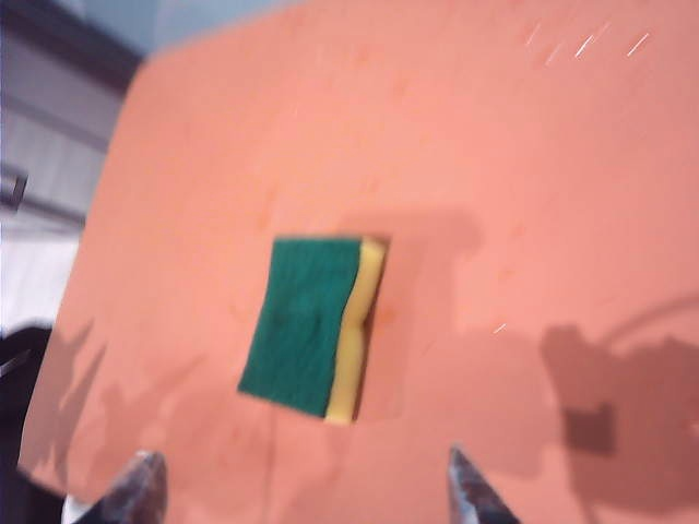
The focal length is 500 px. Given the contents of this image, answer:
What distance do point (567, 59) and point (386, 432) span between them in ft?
0.733

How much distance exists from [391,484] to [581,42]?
10.00 inches

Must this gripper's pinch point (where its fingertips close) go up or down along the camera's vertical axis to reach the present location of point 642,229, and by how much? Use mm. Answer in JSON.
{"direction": "up", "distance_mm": 51}

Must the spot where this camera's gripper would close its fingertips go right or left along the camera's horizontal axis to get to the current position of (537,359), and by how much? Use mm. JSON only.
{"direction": "right", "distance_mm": 94}

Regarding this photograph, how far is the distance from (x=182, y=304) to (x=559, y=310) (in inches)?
11.53

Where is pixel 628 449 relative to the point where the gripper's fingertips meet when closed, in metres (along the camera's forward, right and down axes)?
(0.106, 0.119, 0.039)

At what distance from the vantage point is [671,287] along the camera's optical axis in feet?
0.688

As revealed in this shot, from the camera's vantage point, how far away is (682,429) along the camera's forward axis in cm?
19.3

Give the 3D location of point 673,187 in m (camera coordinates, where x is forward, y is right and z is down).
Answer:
(0.221, 0.141, -0.032)

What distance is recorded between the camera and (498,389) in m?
0.239

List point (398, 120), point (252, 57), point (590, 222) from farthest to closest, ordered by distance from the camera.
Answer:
1. point (252, 57)
2. point (398, 120)
3. point (590, 222)

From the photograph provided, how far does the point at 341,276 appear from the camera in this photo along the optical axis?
282 millimetres

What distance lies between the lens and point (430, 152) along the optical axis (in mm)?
304

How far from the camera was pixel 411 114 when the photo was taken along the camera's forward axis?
12.68 inches

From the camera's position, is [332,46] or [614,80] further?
[332,46]

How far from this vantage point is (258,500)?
0.304 metres

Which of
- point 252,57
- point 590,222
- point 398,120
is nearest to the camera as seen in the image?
point 590,222

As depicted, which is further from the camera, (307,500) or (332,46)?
(332,46)

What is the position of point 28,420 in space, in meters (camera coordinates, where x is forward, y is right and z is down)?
(0.504, -0.331, 0.163)

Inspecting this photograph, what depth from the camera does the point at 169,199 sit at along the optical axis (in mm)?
463

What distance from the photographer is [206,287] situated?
0.393 m

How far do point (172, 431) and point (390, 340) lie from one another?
0.196 metres

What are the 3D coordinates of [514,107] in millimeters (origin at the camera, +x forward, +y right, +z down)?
(279, 89, -86)

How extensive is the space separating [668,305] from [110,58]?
2.438 ft

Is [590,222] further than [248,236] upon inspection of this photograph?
No

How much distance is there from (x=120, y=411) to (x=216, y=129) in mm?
255

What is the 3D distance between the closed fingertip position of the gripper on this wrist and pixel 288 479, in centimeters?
22.2
